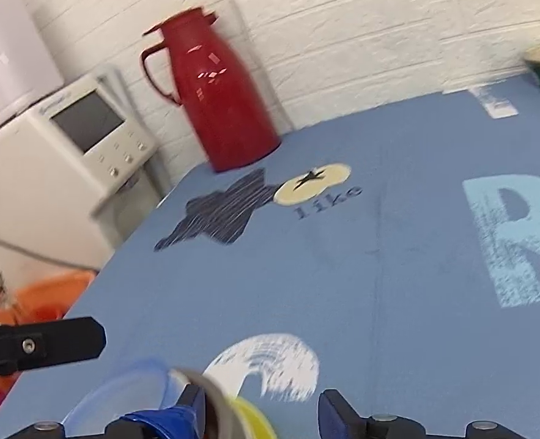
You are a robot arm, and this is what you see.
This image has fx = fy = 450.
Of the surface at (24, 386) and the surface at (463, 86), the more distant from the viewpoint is the surface at (463, 86).
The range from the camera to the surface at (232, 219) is 61.0cm.
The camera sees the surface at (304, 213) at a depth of 53.9cm.
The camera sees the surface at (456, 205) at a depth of 42.1cm.
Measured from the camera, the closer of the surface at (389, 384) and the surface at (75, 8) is the surface at (389, 384).
